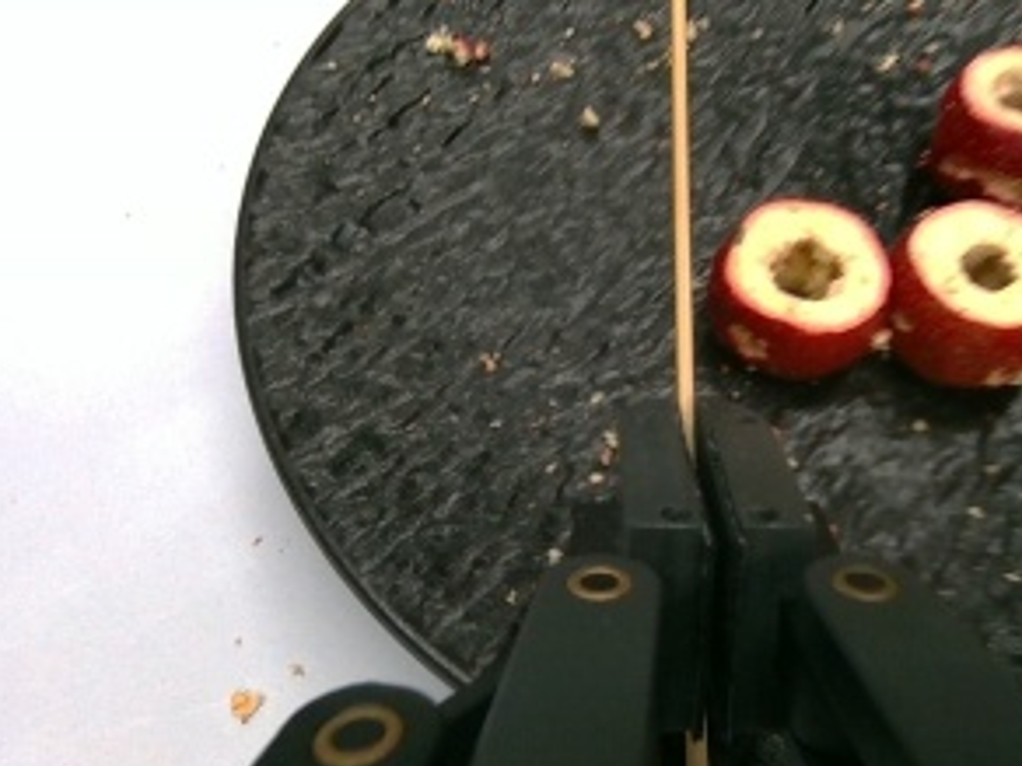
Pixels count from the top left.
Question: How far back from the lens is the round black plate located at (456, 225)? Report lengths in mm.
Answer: I'd estimate 141 millimeters.

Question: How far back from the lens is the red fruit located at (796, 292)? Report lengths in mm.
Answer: I'd estimate 128 millimeters.

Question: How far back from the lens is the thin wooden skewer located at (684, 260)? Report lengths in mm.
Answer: I'd estimate 141 millimeters.

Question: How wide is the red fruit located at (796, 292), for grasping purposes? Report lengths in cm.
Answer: Approximately 2.8 centimeters.

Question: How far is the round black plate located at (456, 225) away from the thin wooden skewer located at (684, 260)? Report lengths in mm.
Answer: Approximately 43 millimeters.

